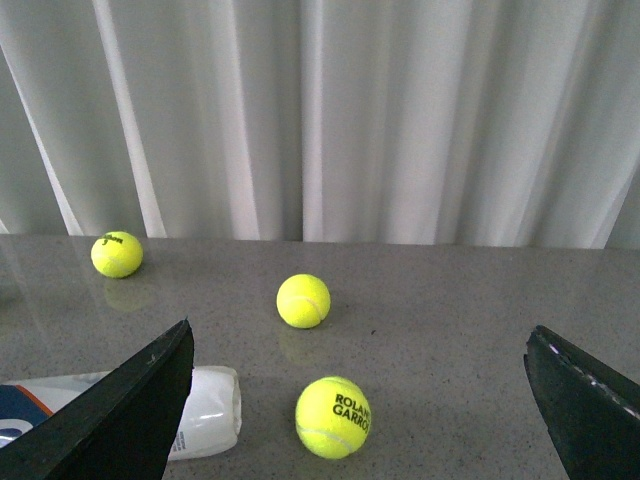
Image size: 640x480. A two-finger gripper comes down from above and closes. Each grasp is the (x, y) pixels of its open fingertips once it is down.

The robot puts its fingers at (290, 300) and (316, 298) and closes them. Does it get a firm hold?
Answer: No

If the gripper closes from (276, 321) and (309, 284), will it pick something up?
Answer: Yes

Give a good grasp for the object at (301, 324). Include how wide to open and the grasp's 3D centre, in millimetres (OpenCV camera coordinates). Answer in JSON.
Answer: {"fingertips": [[277, 312], [334, 299]], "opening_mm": 76, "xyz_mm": [-17, 75, 493]}

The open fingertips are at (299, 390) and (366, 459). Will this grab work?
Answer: Yes

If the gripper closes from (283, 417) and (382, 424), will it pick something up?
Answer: Yes

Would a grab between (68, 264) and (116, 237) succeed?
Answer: No

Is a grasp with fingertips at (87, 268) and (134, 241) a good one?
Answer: Yes

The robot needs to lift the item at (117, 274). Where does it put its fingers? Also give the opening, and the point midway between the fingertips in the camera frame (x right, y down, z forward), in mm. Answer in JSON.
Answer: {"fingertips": [[87, 263], [147, 248]], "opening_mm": 82, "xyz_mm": [-297, 16, 582]}

